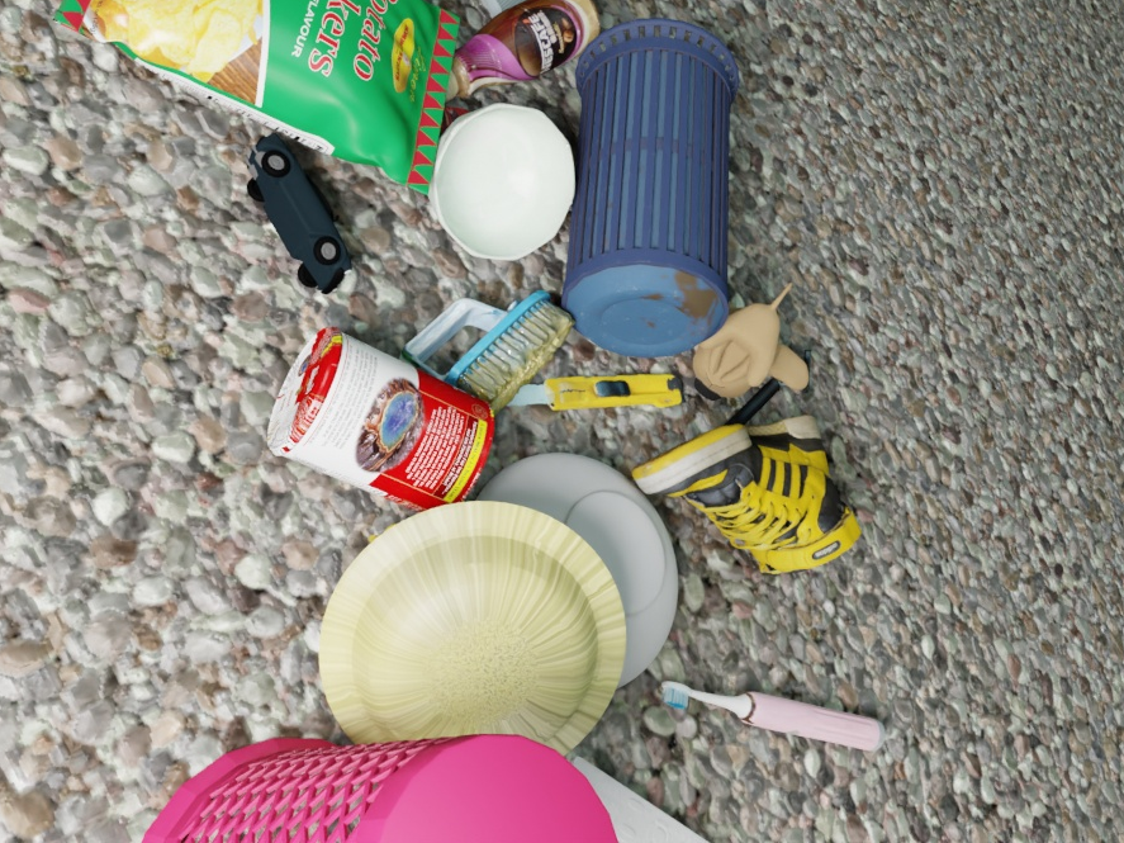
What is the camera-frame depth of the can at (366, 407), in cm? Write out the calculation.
Edges: (284, 380), (481, 471)
True span across the line of sight ≈ 13.9 cm
Span in the image = √((481 − 284)² + (471 − 380)²) = 217 px
Focal length ≈ 1160 px
Depth = focal length × true span ÷ span in the image = 1160 × 13.9 ÷ 217 = 74.3 cm
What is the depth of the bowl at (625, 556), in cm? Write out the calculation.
Edges: (506, 467), (652, 661)
True span across the line of sight ≈ 17.1 cm
Span in the image = √((652 − 506)² + (661 − 467)²) = 243 px
Depth = focal length × true span ÷ span in the image = 1160 × 17.1 ÷ 243 = 81.6 cm
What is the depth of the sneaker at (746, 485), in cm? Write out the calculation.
Edges: (643, 493), (815, 420)
True span across the line of sight ≈ 14.6 cm
Span in the image = √((815 − 643)² + (493 − 420)²) = 187 px
Depth = focal length × true span ÷ span in the image = 1160 × 14.6 ÷ 187 = 90.6 cm
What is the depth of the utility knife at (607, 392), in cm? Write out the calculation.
Edges: (515, 394), (683, 389)
True span across the line of sight ≈ 13.2 cm
Span in the image = √((683 − 515)² + (394 − 389)²) = 168 px
Depth = focal length × true span ÷ span in the image = 1160 × 13.2 ÷ 168 = 91.1 cm
